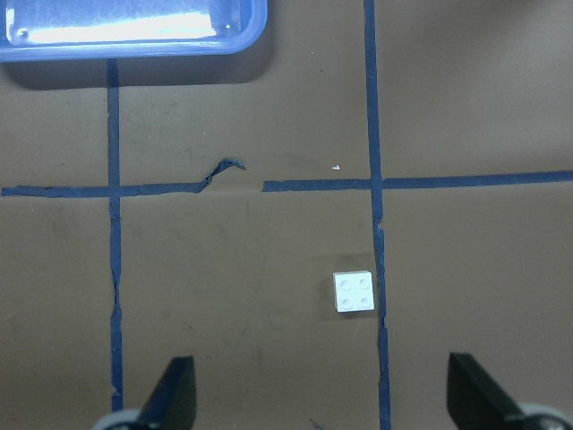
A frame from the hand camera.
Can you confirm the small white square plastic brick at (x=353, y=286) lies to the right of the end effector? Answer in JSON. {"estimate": true}
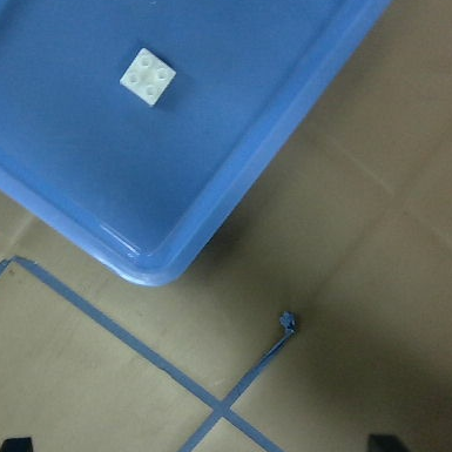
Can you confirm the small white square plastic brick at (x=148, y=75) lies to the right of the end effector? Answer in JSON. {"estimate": false}
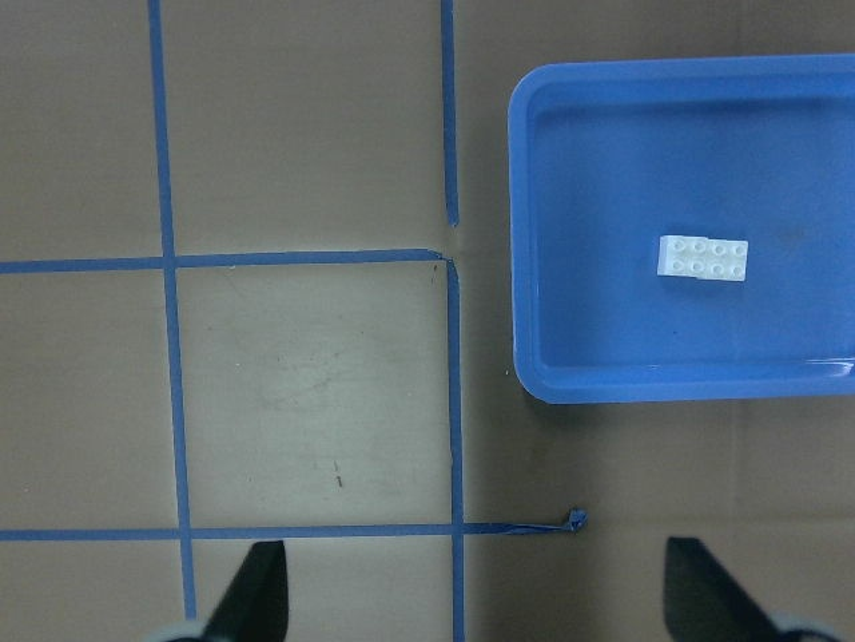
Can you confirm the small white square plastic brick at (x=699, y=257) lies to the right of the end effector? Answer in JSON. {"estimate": true}
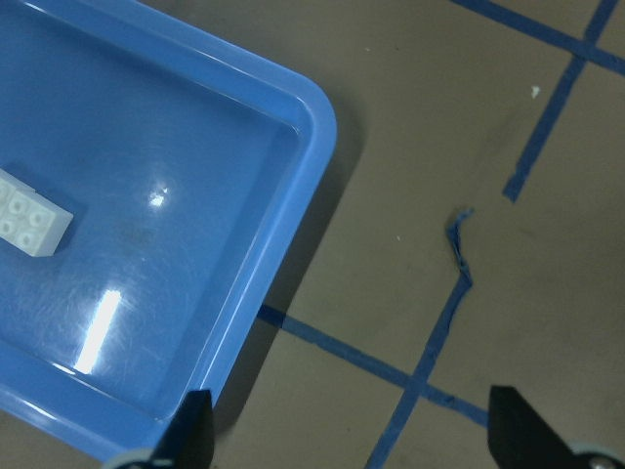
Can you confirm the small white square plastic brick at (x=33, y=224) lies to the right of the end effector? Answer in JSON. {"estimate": false}
